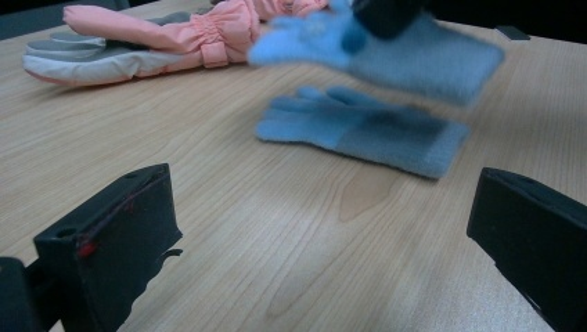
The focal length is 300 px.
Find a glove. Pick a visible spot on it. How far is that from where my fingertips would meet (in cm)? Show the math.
Where the fingertips would meet: pixel (319, 186), depth ≈ 11.4 cm
Glove: pixel (388, 134), depth ≈ 19.2 cm
Ahead = object depth − fingertip depth = 19.2 − 11.4 = 7.8 cm
Right of the fingertips ≈ 5.1 cm
Down from the fingertips ≈ -2.8 cm
Distance = √(ahead² + right² + down²) = √(7.8² + 5.1² + (-2.8)²) = 9.7 cm
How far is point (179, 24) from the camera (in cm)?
27.1
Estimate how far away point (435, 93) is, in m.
0.145
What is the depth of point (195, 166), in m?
0.188
